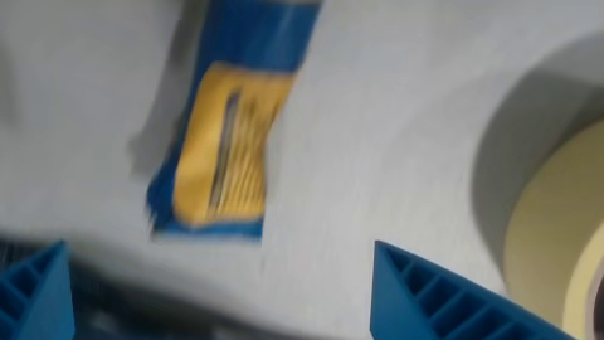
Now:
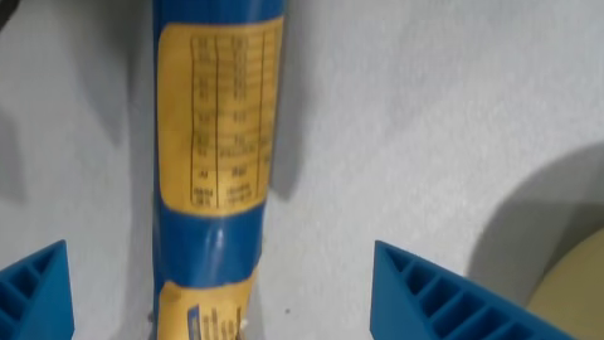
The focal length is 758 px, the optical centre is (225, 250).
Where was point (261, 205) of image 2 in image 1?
[318, 3]
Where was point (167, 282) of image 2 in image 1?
[214, 63]
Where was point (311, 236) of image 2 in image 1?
[346, 70]
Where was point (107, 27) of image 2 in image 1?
out of view
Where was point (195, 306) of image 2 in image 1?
[236, 92]
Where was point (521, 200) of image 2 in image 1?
[546, 72]
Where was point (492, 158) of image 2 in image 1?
[529, 23]
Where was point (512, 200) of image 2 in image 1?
[538, 71]
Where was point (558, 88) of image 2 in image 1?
out of view
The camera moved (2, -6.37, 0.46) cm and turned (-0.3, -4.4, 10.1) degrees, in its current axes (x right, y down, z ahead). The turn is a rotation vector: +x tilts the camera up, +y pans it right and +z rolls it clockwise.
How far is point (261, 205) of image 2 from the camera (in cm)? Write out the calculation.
In image 1: (318, 3)
Lens distortion: small
Corrected for the turn = (318, 3) rotated by (0.3, 4.4, -10.1) degrees = (332, -22)
Parallax in y = -22 - 205 = -227 px
Pixels from centre = -22 - 250 = -272 px
Depth = (focal length * move down - pixels from centre * move ahead) / parallax = (758 * (-6.37) - (-272) * 0.46) / (-227) = (-4828.46 - (-125.12)) / (-227) = -4703.34 / (-227) = 20.7 cm
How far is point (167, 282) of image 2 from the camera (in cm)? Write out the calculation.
In image 1: (214, 63)
Lens distortion: small
Corrected for the turn = (214, 63) rotated by (0.3, 4.4, -10.1) degrees = (239, 58)
Parallax in y = 58 - 282 = -224 px
Pixels from centre = 58 - 250 = -192 px
Depth = (focal length * move down - pixels from centre * move ahead) / parallax = (758 * (-6.37) - (-192) * 0.46) / (-224) = (-4828.46 - (-88.32)) / (-224) = -4740.14 / (-224) = 21.2 cm
